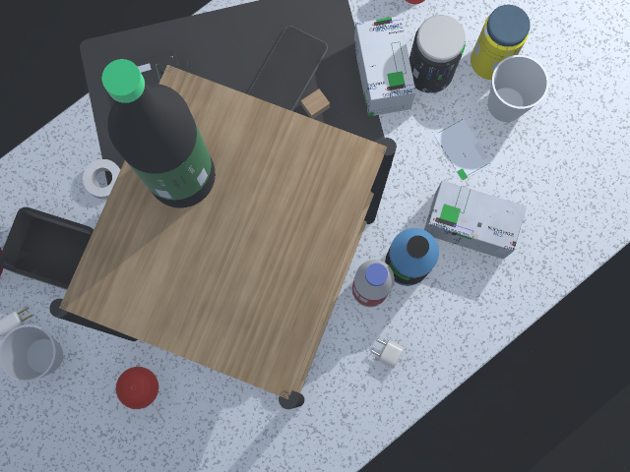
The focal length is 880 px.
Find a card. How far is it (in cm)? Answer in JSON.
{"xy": [463, 149], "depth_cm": 138.8}
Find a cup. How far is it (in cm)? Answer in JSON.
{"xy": [517, 88], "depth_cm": 139.3}
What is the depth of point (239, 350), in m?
0.95
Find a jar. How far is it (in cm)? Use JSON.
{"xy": [436, 53], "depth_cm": 127.1}
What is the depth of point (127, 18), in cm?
238.8
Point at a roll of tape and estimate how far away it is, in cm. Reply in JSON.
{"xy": [92, 176], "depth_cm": 136.6}
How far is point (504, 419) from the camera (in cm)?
218.7
